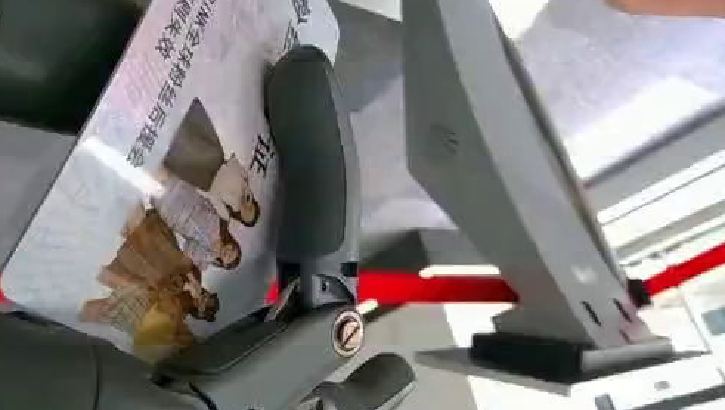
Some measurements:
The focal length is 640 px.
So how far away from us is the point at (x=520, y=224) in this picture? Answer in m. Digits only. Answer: 1.161
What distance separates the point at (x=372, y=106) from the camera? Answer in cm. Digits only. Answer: 212.0
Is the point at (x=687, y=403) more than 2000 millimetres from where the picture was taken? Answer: Yes
